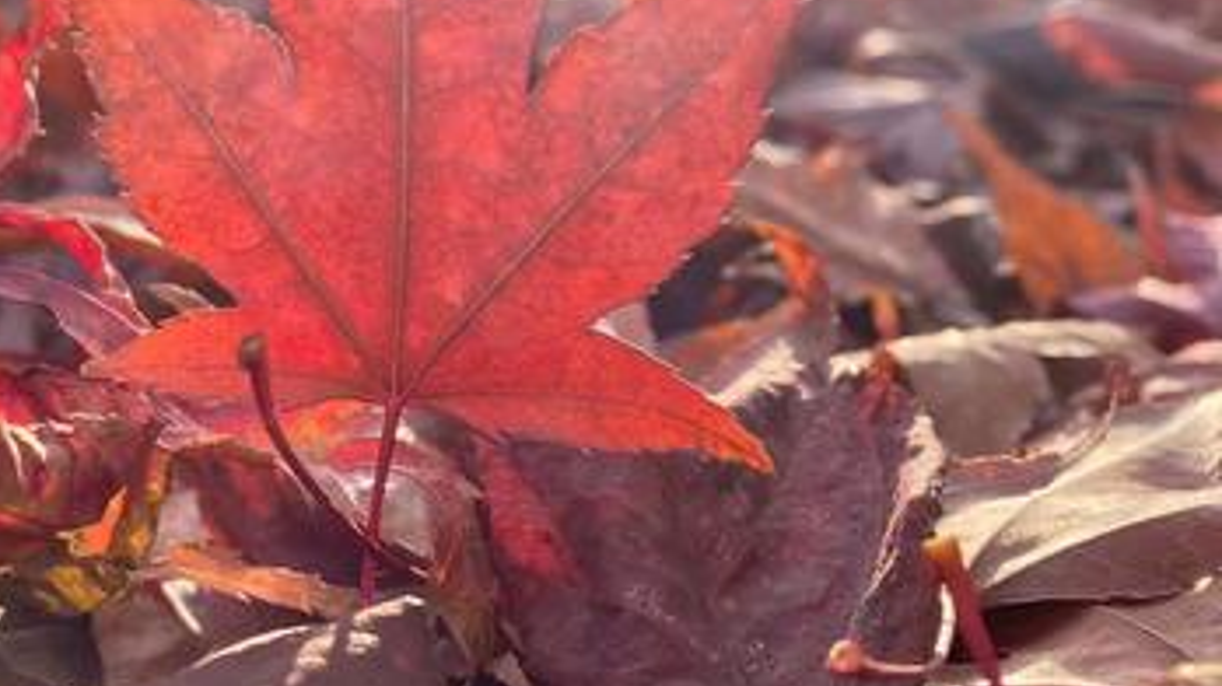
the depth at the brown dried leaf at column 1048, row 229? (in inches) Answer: 14.7 inches
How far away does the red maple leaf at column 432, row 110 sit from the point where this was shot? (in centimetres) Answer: 23.0 centimetres
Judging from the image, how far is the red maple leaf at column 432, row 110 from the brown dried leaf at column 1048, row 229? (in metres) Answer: 0.162 metres
